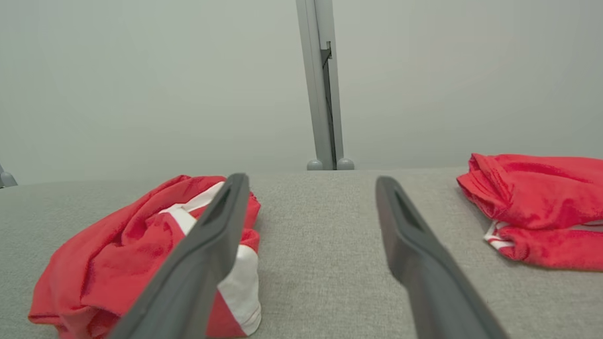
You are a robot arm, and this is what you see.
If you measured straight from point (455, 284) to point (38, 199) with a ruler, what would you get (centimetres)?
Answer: 61.4
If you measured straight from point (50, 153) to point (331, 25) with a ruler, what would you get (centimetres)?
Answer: 86.4
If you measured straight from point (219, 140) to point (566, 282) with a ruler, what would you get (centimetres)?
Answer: 70.3
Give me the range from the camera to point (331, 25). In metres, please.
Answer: 0.617
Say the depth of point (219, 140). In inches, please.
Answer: 31.0
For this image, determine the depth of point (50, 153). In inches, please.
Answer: 36.6
